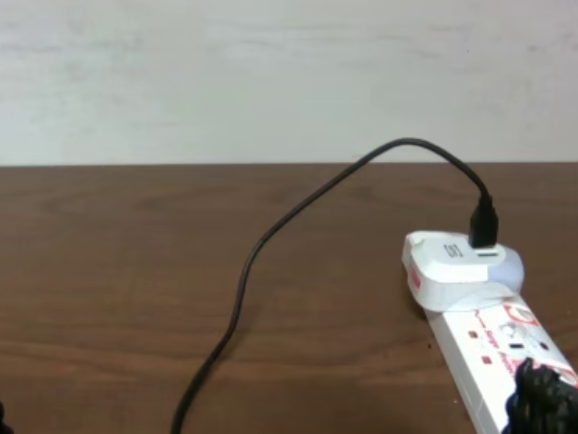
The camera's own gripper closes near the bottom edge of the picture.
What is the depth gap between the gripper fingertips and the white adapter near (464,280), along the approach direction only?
21.2 centimeters
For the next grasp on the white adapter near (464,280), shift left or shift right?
right
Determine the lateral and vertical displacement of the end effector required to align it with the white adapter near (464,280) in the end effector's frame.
13.7 centimeters to the right / 8.3 centimeters down
